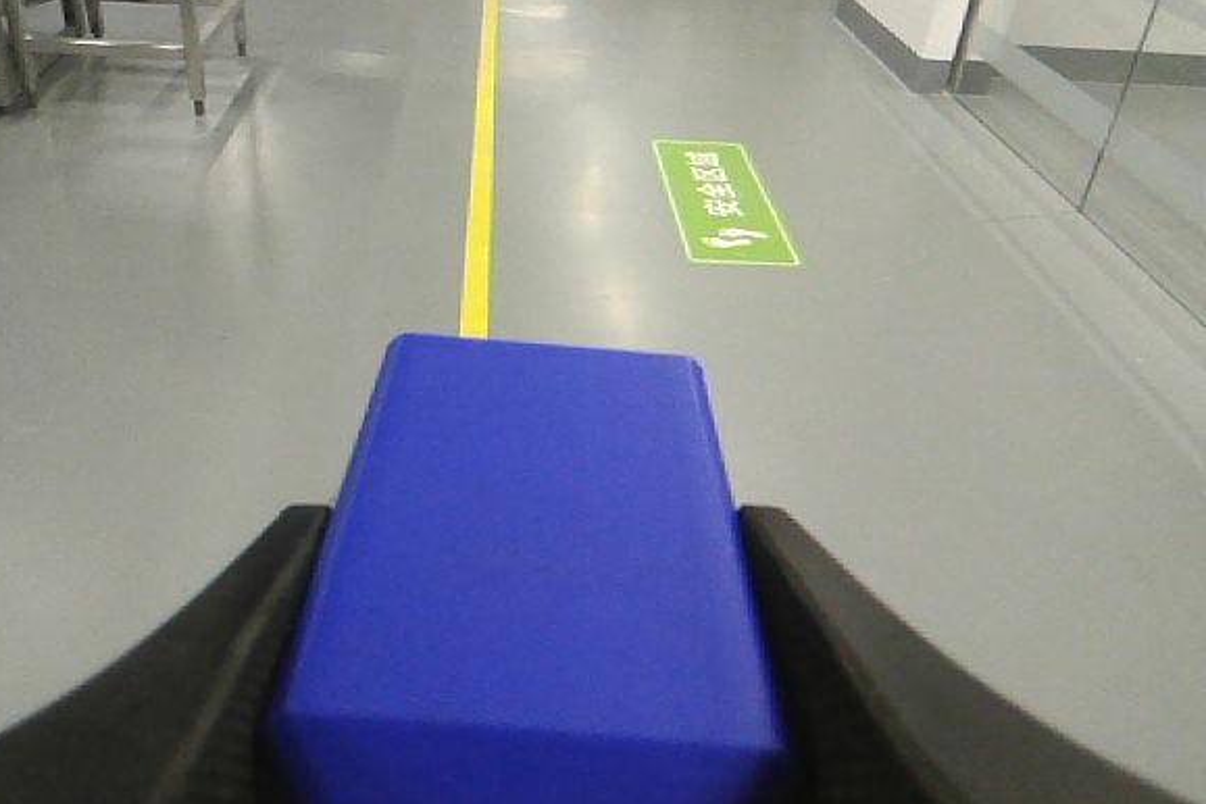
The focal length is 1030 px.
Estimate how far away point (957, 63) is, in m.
3.422
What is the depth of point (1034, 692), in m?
1.350
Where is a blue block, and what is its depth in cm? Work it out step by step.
Position in the image: (528, 671)
Edge pixels: (311, 596), (750, 596)
Size in the image = 750 − 311 = 439 px
True size ≈ 4.5 cm
Depth = focal length × true size / size in the image = 1030 × 4.5 / 439 = 10.6 cm
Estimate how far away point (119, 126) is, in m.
2.792
